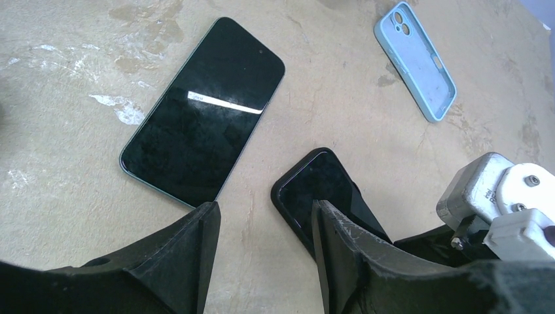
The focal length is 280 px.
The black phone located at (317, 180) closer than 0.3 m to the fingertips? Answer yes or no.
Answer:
yes
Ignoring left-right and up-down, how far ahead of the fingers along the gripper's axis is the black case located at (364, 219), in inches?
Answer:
2.6
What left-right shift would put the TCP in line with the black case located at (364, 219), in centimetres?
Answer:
right by 9.2
